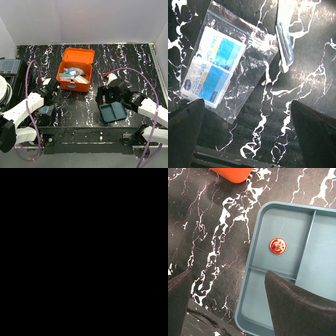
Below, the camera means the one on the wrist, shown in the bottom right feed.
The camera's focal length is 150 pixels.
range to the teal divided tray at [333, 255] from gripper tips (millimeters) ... 178
